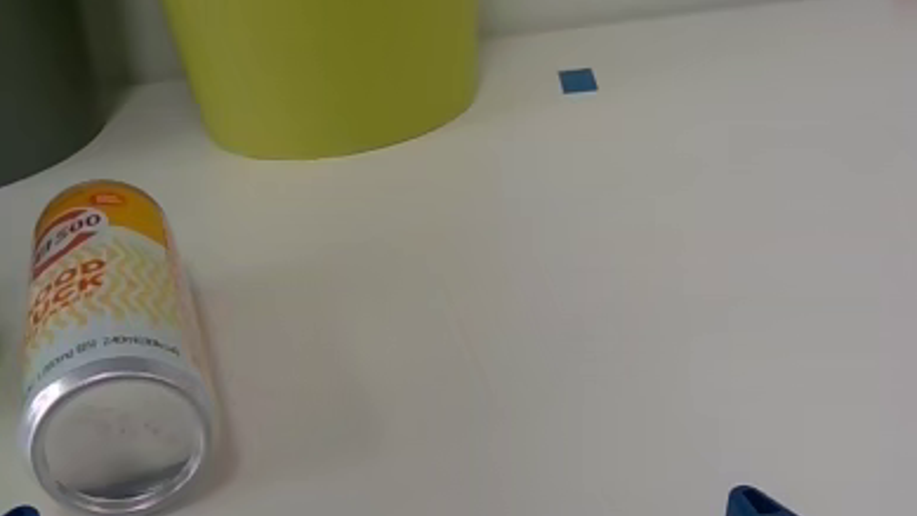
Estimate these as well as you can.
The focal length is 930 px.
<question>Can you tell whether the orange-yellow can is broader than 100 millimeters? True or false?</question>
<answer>false</answer>
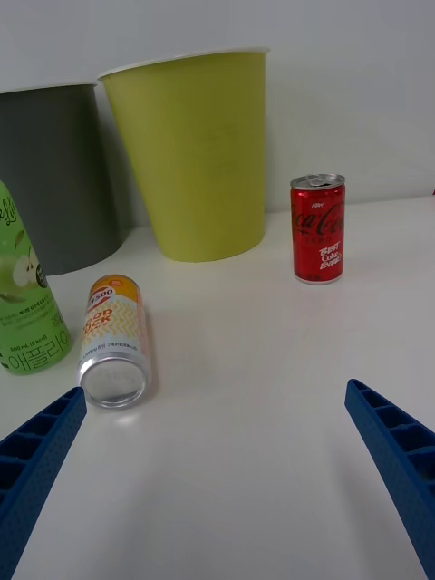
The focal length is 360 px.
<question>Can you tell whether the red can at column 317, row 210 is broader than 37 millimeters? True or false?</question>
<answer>true</answer>
